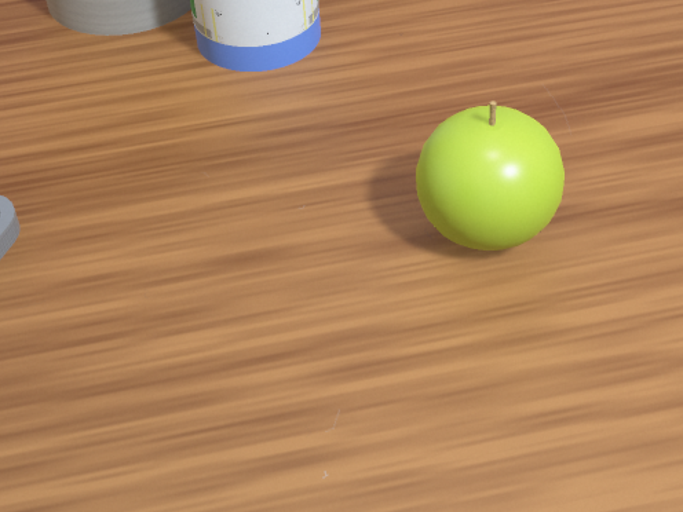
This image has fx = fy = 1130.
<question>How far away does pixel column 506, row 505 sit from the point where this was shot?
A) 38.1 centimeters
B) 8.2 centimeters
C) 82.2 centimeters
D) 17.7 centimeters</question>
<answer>A) 38.1 centimeters</answer>
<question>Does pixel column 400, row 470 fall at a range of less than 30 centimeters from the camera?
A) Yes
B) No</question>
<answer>B) No</answer>
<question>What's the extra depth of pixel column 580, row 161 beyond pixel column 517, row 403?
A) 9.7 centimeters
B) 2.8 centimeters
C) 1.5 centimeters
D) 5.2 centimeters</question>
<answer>A) 9.7 centimeters</answer>
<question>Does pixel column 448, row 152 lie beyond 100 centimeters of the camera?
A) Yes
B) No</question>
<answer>B) No</answer>
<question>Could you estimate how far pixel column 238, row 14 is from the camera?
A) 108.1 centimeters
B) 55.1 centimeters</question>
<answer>B) 55.1 centimeters</answer>
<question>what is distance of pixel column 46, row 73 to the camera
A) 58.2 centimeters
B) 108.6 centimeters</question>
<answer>A) 58.2 centimeters</answer>
